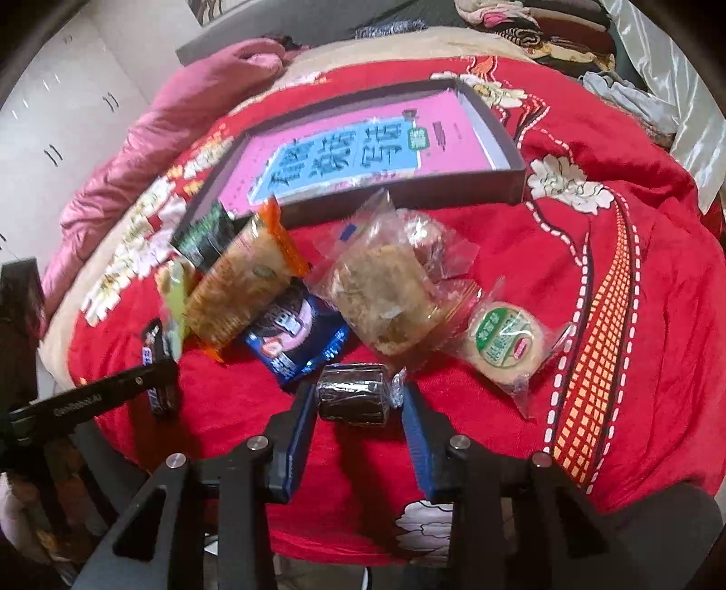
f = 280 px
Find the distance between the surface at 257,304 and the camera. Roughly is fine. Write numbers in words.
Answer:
fifteen centimetres
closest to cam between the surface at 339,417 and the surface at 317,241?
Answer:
the surface at 339,417
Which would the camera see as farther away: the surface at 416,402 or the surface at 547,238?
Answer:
the surface at 547,238
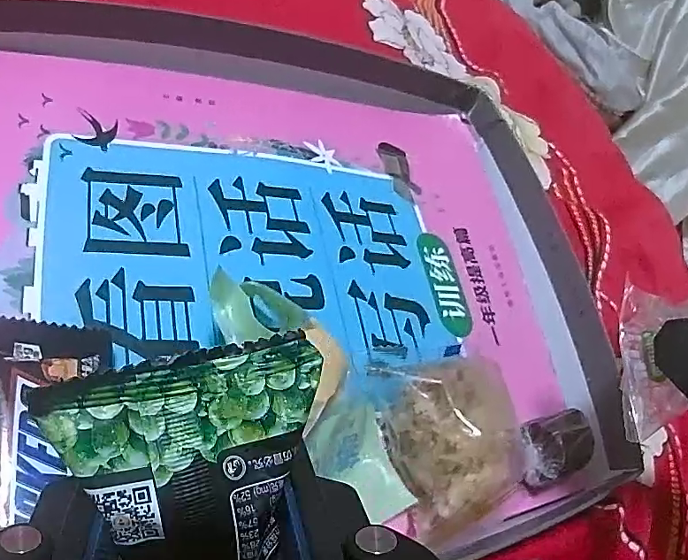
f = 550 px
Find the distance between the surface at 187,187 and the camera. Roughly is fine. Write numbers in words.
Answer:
twenty centimetres
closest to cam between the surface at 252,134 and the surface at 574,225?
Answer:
the surface at 252,134
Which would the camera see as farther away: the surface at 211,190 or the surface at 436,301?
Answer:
the surface at 436,301
